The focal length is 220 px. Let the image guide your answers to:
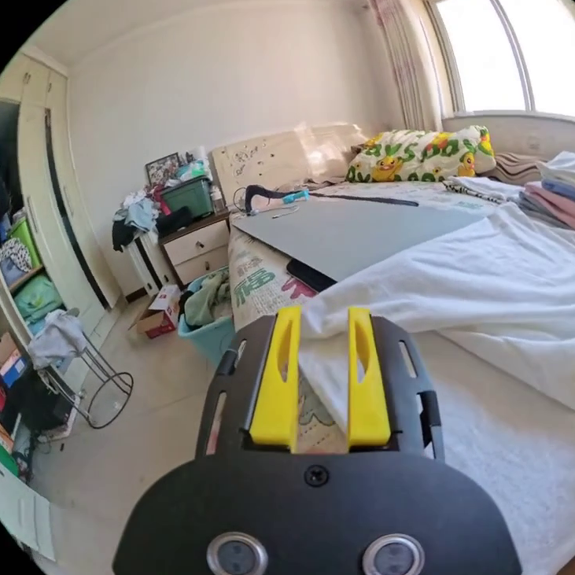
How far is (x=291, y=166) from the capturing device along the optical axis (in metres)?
2.17

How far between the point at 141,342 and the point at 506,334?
6.308 feet

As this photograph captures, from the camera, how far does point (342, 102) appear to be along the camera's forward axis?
2.06 m

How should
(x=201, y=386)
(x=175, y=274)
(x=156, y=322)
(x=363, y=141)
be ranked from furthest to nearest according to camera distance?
(x=363, y=141), (x=175, y=274), (x=156, y=322), (x=201, y=386)

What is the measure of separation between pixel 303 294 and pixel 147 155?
2.56 meters

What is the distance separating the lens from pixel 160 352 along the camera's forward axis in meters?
1.28

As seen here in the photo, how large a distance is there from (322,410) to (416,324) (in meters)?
0.11

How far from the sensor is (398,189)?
1.06m

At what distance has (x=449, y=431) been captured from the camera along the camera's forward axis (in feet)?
0.33

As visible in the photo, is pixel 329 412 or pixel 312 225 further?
pixel 312 225

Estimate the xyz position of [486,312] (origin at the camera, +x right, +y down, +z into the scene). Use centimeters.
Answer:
(16.6, 1.9, 13.5)

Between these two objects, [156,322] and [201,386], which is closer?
[201,386]

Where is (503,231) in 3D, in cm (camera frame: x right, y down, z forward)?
(43.1, -12.5, 30.0)

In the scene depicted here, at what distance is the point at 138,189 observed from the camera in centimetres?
196.1

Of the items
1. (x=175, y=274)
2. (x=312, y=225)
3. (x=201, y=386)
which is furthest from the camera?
(x=175, y=274)

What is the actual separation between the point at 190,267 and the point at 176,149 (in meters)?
1.32

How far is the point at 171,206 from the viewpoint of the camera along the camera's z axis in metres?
1.76

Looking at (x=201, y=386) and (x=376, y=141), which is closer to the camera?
(x=201, y=386)

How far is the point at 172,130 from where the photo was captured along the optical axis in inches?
71.95

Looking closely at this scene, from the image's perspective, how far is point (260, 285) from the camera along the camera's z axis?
0.43m

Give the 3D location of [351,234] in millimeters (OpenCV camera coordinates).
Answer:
(157, -136, 530)

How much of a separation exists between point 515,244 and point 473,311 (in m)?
0.29

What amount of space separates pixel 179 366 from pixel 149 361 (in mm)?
325
